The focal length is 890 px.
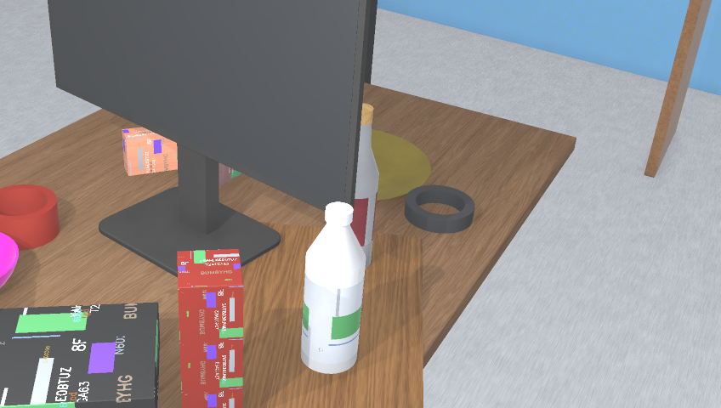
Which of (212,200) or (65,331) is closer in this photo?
(65,331)

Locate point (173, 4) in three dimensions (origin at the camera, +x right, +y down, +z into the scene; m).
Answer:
(-0.233, -0.247, 1.107)

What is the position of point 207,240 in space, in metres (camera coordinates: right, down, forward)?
(-0.212, 0.051, 1.241)

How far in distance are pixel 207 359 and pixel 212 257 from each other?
104 mm

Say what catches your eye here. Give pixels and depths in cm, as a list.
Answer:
- bottle (332,294): 97.8 cm
- monitor (222,105): 111.9 cm
- box (148,152): 140.0 cm

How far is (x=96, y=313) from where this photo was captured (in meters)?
1.013

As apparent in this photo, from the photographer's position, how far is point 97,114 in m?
1.594

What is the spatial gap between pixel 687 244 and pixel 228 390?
220.8 cm

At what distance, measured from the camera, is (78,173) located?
1402mm

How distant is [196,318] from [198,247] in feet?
1.167

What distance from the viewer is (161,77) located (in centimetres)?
117.2

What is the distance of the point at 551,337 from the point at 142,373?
1592mm

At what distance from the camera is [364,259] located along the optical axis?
3.237 feet

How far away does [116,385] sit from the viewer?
913 millimetres

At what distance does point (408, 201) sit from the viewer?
1.353 m

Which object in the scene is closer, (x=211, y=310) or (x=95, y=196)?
(x=211, y=310)

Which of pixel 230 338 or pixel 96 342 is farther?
pixel 96 342

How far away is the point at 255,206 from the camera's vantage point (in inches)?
53.38
